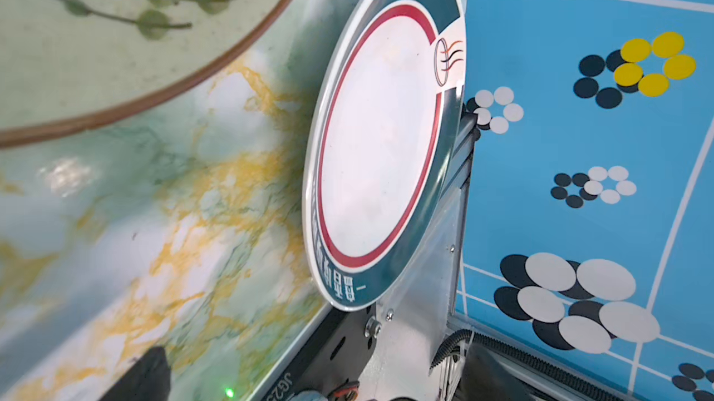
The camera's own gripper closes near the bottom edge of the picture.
Estimate how far the plate at [389, 103] sits to the left or right of the gripper tips. Measure in metres. Round it.
right 0.05 m
What's the along-axis gap between the gripper tips and the plate at [389, 103] (metres)? Round it.
0.15 m
On the wrist camera, does the arm need to shift up or down to be pointed dead at the plate at [389, 103]?
up
